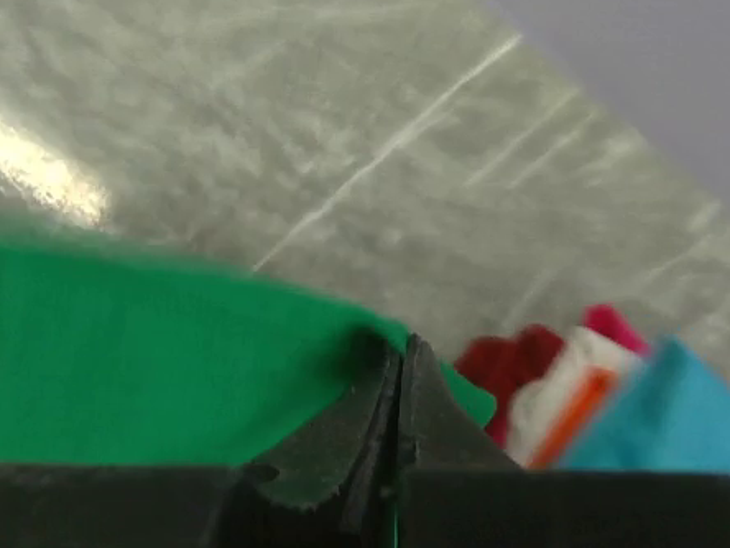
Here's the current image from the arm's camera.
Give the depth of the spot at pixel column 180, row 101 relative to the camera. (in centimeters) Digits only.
32.0

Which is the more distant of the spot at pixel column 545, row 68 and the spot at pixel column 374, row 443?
spot at pixel column 545, row 68

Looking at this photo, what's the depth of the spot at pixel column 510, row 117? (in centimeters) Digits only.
35.9

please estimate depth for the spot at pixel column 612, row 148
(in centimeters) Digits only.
37.4

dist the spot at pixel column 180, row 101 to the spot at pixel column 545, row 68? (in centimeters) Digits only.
20.0

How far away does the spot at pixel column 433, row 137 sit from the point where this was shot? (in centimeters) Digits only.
34.9

